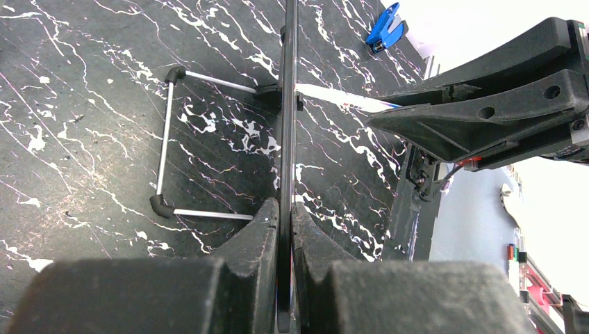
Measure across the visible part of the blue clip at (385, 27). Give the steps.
True size ≈ 5.8 cm
Endpoints: (378, 19), (397, 41)
Apparent size = sqrt((397 - 378)^2 + (41 - 19)^2) = 29 px
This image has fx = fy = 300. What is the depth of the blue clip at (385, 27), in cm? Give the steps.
Depth = focal length * true size / apparent size = 300 * 5.8 / 29 = 60.0 cm
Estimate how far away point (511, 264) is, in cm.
75.0
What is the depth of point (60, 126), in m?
0.246
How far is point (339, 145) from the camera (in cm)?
45.7
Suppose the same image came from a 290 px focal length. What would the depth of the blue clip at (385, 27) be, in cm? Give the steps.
Depth = focal length * true size / apparent size = 290 * 5.8 / 29 = 58.0 cm
